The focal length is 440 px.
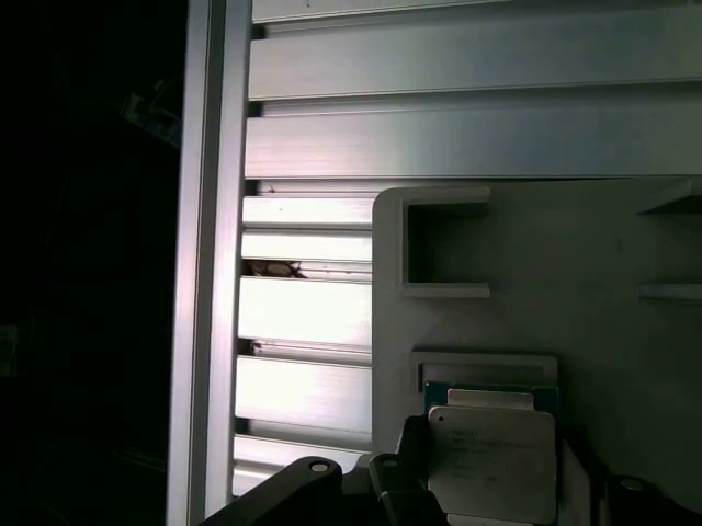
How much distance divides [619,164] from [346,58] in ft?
0.411

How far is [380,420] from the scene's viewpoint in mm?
182

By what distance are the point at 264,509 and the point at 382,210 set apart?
128 millimetres

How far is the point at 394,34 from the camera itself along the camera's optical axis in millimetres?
195

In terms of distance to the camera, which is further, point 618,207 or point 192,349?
point 192,349

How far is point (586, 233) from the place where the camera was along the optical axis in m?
0.164

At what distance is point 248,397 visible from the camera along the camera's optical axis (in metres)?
0.209

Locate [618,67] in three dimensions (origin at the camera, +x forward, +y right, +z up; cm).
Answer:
(16.9, 10.5, 8.0)

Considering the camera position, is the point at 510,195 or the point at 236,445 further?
the point at 236,445

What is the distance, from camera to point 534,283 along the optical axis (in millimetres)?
169

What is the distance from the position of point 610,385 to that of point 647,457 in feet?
0.093

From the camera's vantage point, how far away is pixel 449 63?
0.188 metres

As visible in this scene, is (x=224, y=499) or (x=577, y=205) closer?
(x=577, y=205)

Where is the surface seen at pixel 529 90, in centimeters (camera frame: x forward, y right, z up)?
(17.8, 7.4, 7.5)

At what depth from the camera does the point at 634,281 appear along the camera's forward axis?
0.159 metres

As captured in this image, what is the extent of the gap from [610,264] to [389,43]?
13.3 centimetres

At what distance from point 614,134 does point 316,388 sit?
0.163 m

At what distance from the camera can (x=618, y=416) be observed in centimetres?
15.9

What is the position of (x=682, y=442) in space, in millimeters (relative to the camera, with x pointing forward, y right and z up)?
(154, 119, -61)

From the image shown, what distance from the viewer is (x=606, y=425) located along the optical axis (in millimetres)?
160

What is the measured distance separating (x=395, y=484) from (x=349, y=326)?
0.359ft
